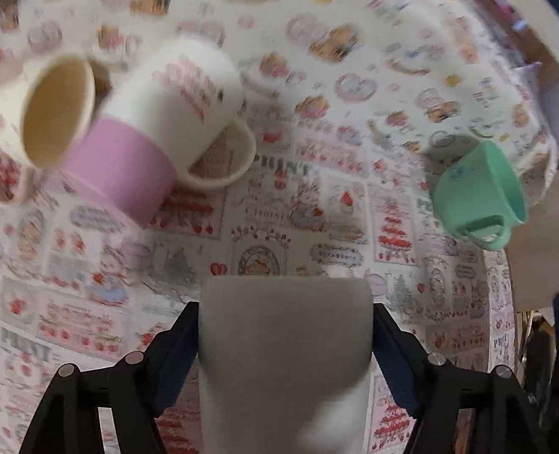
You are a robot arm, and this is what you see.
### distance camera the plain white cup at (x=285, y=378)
It's 8.2 centimeters away.

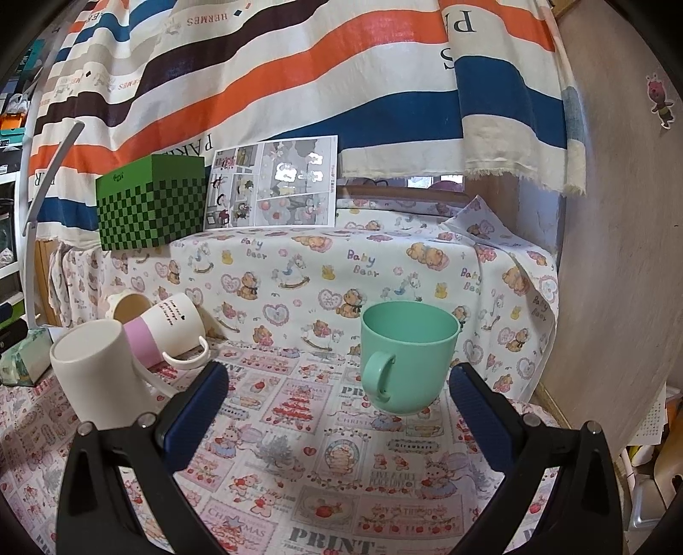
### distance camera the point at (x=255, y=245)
It's 29.9 centimeters away.

